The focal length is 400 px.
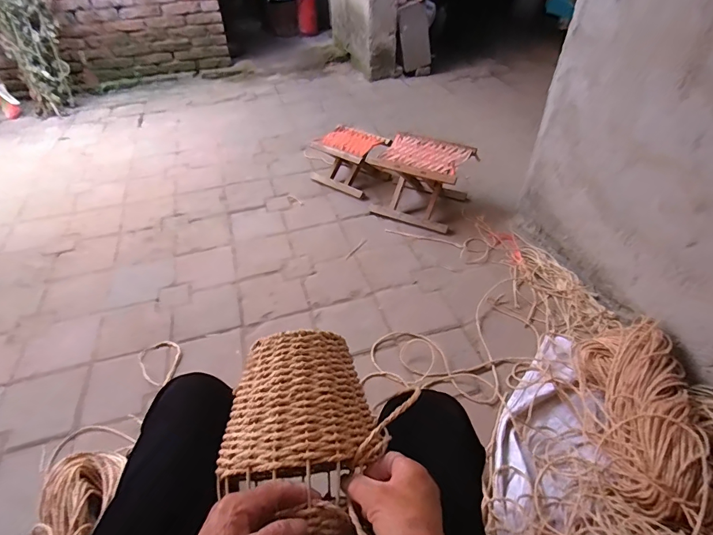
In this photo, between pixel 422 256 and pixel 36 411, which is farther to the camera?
pixel 422 256

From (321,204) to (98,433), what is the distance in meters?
1.065

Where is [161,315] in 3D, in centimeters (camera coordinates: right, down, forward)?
(-60.2, 14.7, 123.7)

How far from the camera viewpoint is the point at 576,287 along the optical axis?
4.164ft

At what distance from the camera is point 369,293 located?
1.271 m

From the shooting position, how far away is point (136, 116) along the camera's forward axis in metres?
2.442

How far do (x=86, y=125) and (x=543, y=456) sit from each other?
2807mm

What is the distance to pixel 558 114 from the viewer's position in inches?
48.15

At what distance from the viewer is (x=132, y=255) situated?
4.850 ft

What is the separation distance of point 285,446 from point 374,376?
68.8cm

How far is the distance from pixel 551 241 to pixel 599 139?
0.385 metres

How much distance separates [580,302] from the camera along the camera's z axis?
4.056 ft

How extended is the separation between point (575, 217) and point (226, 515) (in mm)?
1281

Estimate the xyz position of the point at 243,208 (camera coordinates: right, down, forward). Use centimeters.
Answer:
(-47.4, -24.8, 167.9)

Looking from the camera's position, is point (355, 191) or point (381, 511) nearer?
point (381, 511)

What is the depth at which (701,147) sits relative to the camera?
0.864m

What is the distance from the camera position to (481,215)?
160.0 cm

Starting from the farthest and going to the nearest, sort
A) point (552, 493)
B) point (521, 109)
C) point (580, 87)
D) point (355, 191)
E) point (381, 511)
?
point (521, 109) → point (355, 191) → point (580, 87) → point (552, 493) → point (381, 511)

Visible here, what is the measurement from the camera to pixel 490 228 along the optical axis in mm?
1540

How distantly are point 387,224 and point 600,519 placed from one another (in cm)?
106.6

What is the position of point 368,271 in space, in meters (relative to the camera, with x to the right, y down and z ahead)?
(0.041, 0.012, 1.354)

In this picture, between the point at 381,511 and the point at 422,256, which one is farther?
the point at 422,256

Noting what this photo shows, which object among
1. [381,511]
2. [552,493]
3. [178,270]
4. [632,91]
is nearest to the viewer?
[381,511]
